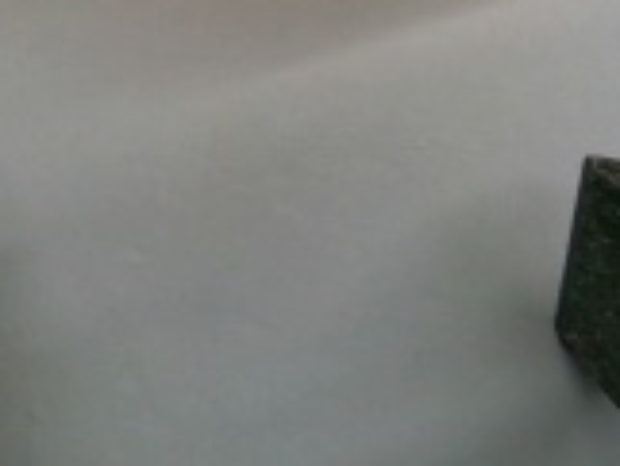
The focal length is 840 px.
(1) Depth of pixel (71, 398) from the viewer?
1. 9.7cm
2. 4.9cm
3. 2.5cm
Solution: 1
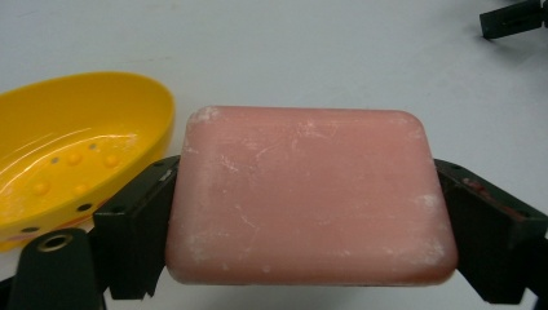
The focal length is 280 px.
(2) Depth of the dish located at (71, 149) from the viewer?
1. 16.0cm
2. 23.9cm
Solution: 1
